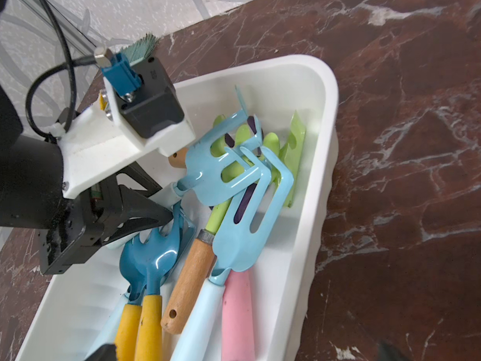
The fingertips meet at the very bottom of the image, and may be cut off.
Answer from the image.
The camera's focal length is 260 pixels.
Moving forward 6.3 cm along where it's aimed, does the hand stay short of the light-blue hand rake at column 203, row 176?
yep

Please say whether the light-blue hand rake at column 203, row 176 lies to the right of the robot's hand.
nope

